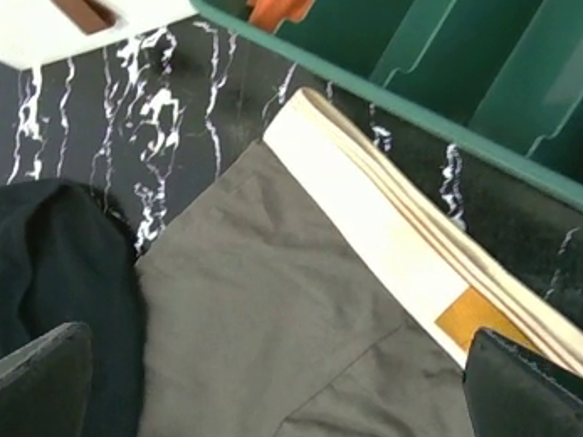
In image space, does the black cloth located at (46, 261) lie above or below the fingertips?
Above.

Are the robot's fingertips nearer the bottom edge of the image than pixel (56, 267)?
Yes.

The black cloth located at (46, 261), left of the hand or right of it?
left

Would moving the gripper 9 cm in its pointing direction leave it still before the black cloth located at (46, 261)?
Yes.

